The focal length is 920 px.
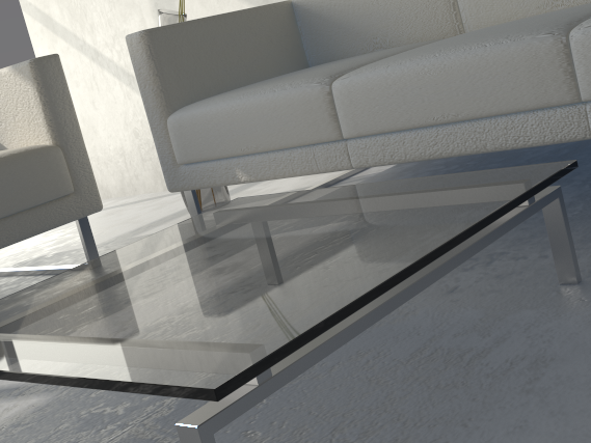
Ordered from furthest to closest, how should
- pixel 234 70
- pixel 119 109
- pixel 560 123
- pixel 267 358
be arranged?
pixel 119 109
pixel 234 70
pixel 560 123
pixel 267 358

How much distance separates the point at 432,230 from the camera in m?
1.16

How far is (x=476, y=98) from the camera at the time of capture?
179 centimetres

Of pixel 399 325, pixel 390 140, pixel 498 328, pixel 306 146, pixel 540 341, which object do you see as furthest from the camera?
pixel 306 146

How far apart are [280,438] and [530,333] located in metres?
0.37

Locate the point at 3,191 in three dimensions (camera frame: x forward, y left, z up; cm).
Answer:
(228, 72, 8)

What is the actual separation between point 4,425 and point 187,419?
0.71 metres

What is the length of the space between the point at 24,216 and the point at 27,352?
1305 mm

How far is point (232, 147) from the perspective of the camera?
2.27 metres

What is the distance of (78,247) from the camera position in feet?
9.80

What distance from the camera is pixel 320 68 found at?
2.26 meters

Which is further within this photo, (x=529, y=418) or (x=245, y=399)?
(x=529, y=418)

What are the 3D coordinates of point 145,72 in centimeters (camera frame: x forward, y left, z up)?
(241, 39, 39)

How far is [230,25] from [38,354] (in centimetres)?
168

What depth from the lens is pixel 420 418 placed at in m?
1.10

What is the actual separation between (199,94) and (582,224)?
1.17 m

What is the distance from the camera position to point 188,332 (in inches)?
39.5

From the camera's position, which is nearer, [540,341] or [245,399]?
[245,399]

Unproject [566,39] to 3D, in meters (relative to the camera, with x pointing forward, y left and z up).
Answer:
(1.64, -0.49, 0.33)

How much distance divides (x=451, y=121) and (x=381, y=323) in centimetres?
55

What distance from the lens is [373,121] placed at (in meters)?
1.97

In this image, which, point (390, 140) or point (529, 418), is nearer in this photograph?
point (529, 418)

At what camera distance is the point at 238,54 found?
2.61m
